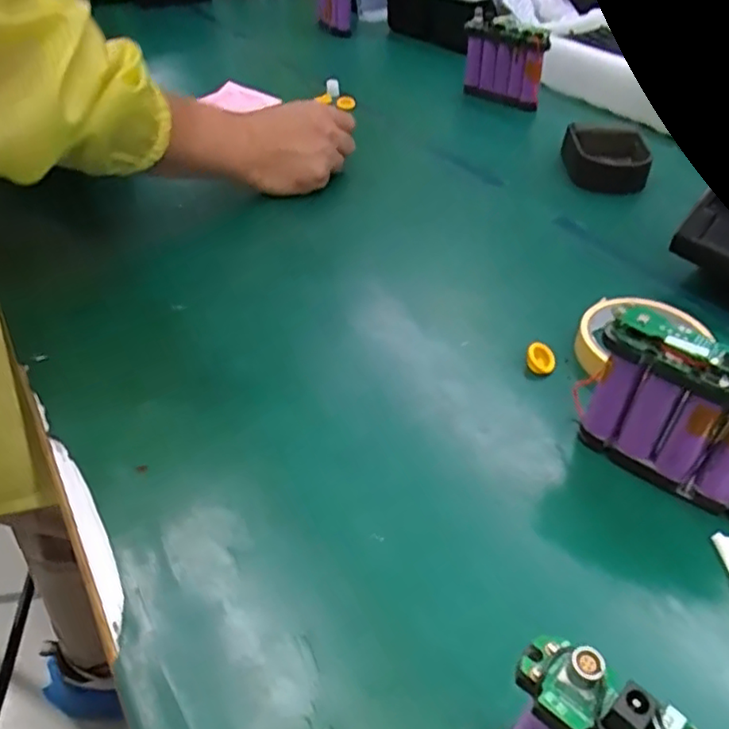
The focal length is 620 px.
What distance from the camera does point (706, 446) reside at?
0.317 meters

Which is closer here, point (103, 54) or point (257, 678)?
point (257, 678)

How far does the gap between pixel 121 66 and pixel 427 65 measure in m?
0.722

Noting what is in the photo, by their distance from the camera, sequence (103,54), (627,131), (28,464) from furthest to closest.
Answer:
(627,131) > (28,464) > (103,54)

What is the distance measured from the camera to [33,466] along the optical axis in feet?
1.730

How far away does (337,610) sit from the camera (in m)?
0.296

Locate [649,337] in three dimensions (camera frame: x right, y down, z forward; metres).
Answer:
(0.145, -0.014, 0.312)

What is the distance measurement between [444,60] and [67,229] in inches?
28.40

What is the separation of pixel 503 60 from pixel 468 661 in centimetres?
72.7

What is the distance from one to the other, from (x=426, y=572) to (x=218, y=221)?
0.413m

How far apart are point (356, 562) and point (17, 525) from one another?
48.4cm

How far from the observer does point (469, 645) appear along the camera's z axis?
284mm

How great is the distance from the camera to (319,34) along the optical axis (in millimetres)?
1115

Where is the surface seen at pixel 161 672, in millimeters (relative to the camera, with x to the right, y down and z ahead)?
(-89, 134, 269)

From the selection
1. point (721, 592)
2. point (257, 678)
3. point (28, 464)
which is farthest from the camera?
point (28, 464)

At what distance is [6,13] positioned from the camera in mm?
375

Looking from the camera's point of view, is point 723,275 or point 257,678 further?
point 723,275

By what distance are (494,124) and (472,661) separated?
0.719m

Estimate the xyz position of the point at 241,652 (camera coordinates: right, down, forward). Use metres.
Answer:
(-0.056, 0.130, 0.279)

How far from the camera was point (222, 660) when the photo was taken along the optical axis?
0.275 metres

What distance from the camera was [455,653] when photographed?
0.281 meters

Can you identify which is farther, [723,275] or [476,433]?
[723,275]

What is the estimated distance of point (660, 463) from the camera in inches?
13.52
